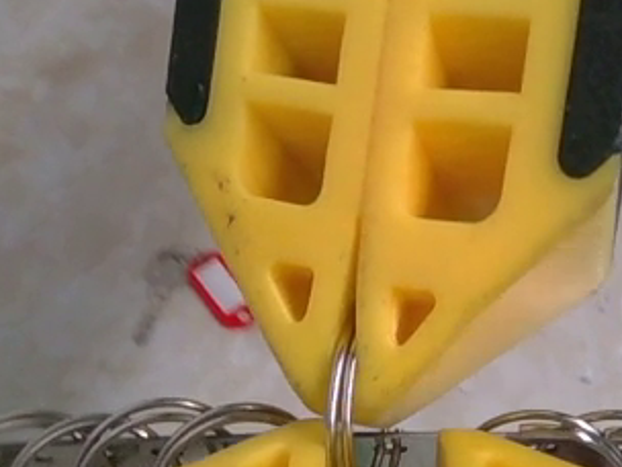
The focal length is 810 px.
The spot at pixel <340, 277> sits 86 millimetres from the camera.
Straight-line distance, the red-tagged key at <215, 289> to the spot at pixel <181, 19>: 325 millimetres.
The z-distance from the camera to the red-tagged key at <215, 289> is 411 millimetres.
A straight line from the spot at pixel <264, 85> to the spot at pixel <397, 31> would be 16 millimetres long.
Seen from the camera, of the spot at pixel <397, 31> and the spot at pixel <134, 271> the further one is the spot at pixel <134, 271>.
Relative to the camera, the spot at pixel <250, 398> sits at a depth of 381 millimetres.
